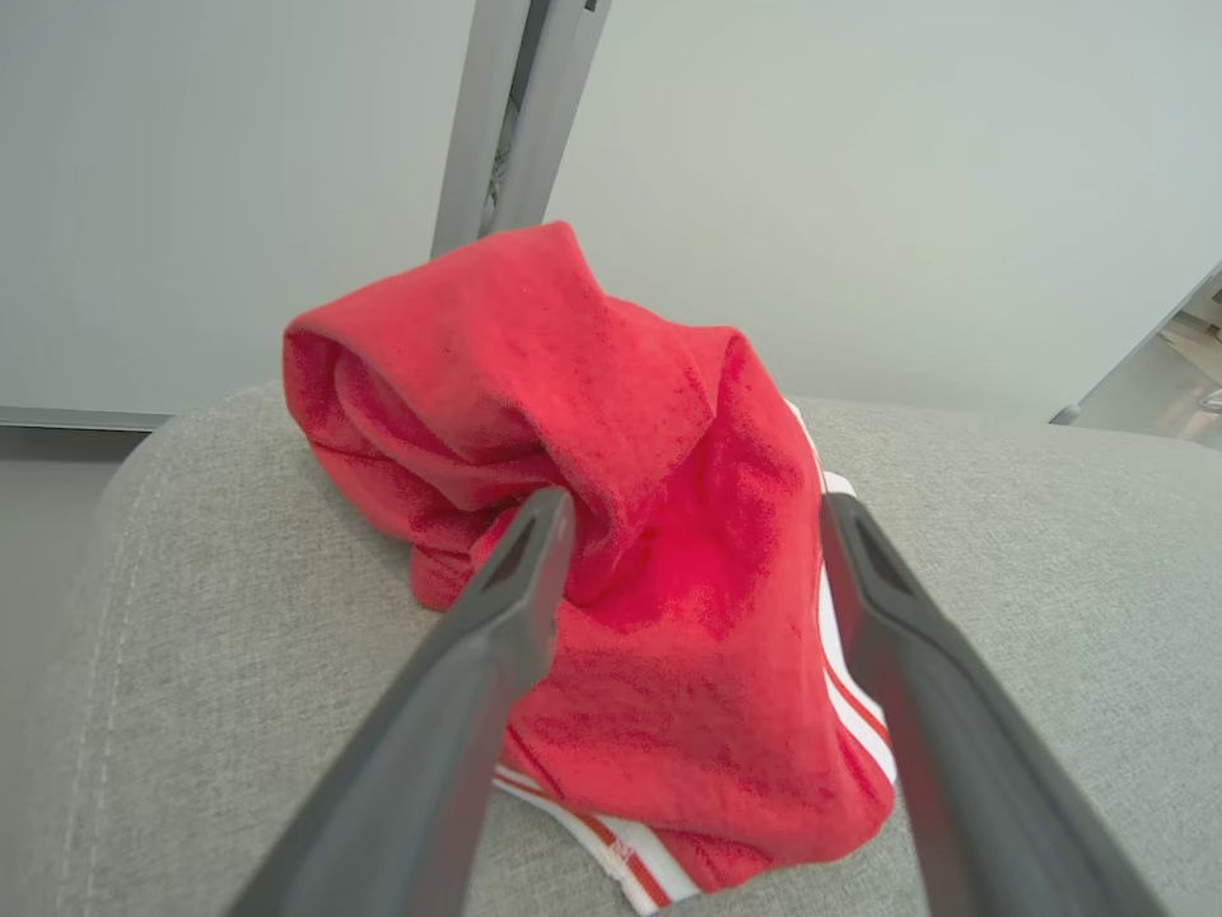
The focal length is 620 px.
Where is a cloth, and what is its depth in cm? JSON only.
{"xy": [488, 383], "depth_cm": 13.0}
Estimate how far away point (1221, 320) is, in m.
3.968
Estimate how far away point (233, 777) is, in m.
0.149
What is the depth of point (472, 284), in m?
0.145
